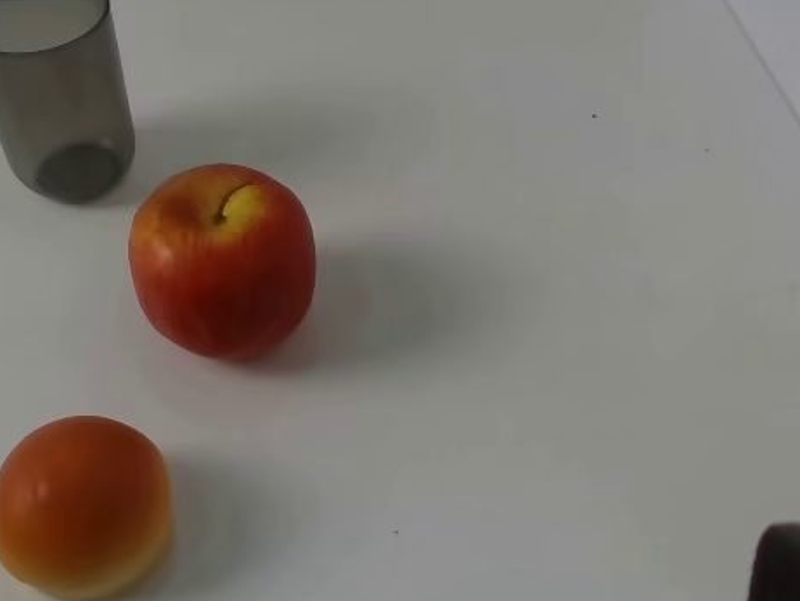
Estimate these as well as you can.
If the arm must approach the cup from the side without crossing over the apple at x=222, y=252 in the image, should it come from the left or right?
Left.
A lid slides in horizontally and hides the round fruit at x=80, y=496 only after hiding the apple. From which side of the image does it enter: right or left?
Right.
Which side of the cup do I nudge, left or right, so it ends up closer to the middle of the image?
Left.
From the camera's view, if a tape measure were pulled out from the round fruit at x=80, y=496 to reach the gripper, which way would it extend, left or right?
Right.
